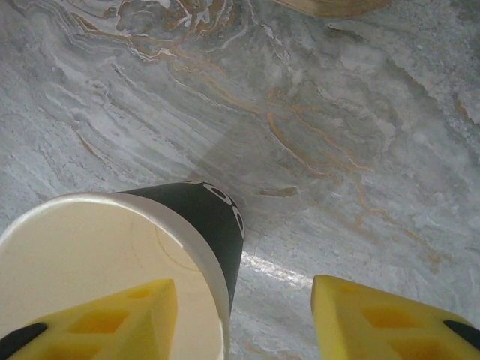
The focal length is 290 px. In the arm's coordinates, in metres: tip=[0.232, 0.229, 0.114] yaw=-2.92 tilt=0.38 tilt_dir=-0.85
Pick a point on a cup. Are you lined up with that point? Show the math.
Cup: at (196, 217)
Going straight down, the gripper lands at: (272, 217)
Gap right in the picture: about -0.021 m
Gap up in the picture: about 0.020 m
Picture right, in the arm's axes = (cos(yaw), sin(yaw)) = (cos(-2.92), sin(-2.92)) = (-0.976, -0.220)
Picture up, in the arm's axes = (-sin(yaw), cos(yaw)) = (0.220, -0.976)
Move = gap right * picture right + gap up * picture up = -0.021 * (-0.976, -0.220) + 0.020 * (0.220, -0.976) = (0.025, -0.015) m
New position = tip + move = (0.232, 0.229) + (0.025, -0.015) = (0.257, 0.214) m
Length of the move = sqrt(0.025^2 + (-0.015)^2) = 0.029 m
Lined up (within 0.02 m)? 0.029 >= 0.02, so no
